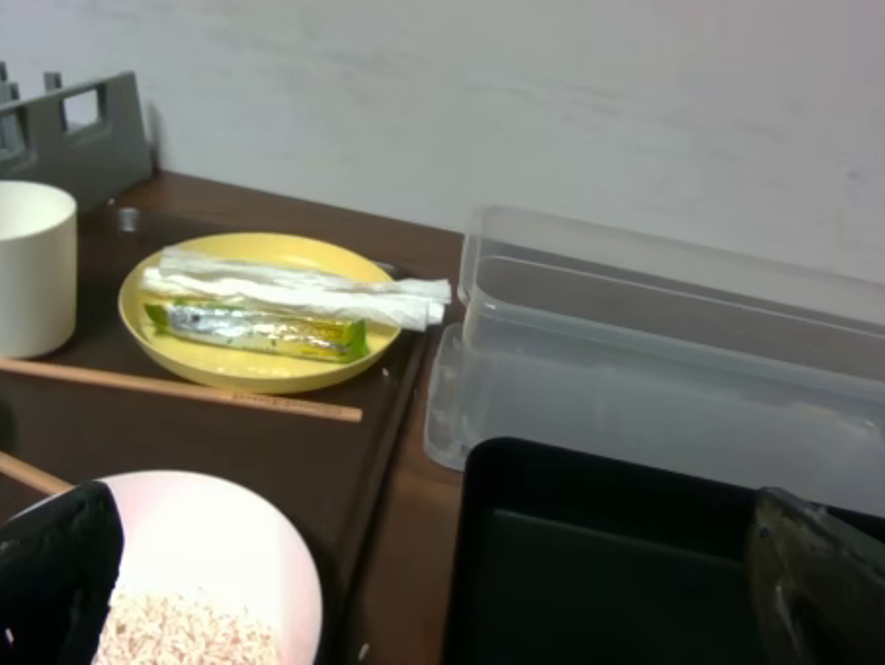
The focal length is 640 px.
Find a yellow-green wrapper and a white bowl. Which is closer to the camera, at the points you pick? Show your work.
Yellow-green wrapper: pixel (241, 329), depth ≈ 37.9 cm
White bowl: pixel (215, 544), depth ≈ 26.1 cm
Comparison: 26.1 < 37.9
Answer: white bowl
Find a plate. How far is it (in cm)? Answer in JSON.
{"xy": [241, 370], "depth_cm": 37.8}
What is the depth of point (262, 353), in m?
0.395
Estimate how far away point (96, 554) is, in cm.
9.3
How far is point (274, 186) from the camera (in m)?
0.620
